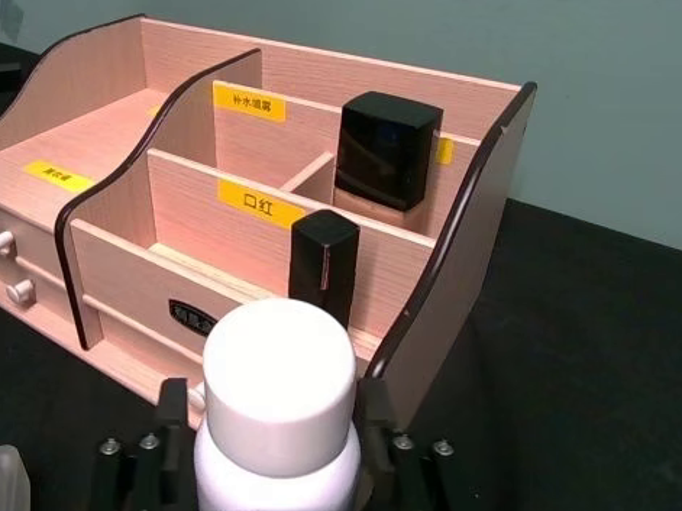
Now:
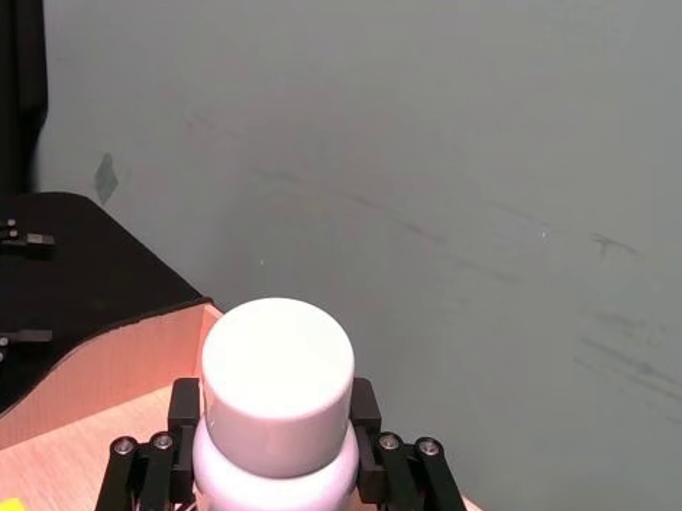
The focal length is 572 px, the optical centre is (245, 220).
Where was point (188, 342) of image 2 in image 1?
[135, 53]
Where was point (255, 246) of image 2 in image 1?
[168, 15]
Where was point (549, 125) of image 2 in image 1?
out of view
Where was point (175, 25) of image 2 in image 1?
out of view
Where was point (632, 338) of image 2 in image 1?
out of view
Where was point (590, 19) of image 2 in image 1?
out of view
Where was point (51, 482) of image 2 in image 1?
[62, 150]
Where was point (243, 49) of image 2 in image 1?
out of view
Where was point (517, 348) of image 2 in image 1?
[393, 3]
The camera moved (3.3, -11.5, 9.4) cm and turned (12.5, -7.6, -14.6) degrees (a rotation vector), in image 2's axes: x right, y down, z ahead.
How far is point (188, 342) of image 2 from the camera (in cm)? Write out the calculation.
In image 1: (135, 53)
Lens distortion: small
Without the rotation = (135, 53) rotated by (-12.5, 7.6, 14.6) degrees = (242, 171)
Shift in y = 171 - 342 = -171 px
Pixels from centre = 171 - 220 = -49 px
Depth = (focal length * move down - pixels from centre * move ahead) / shift = (572 * (-11.5) - (-49) * 9.4) / (-171) = (-6578 - (-460.6)) / (-171) = -6117.4 / (-171) = 35.8 cm
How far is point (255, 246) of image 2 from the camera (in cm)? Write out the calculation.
In image 1: (168, 15)
Lens distortion: small
Without the rotation = (168, 15) rotated by (-12.5, 7.6, 14.6) degrees = (282, 144)
Shift in y = 144 - 246 = -102 px
Pixels from centre = 144 - 220 = -76 px
Depth = (focal length * move down - pixels from centre * move ahead) / shift = (572 * (-11.5) - (-76) * 9.4) / (-102) = (-6578 - (-714.4)) / (-102) = -5863.6 / (-102) = 57.5 cm
